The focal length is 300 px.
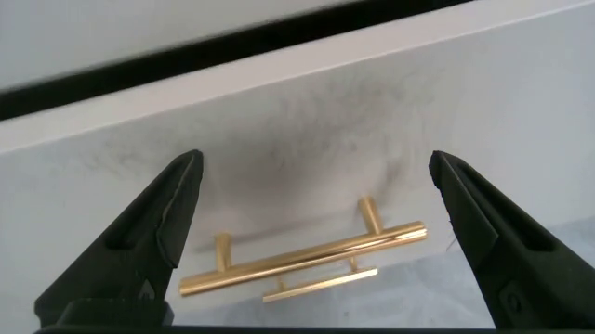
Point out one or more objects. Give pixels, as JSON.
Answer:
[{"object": "handle", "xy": [307, 260]}]

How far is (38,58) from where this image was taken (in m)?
0.132
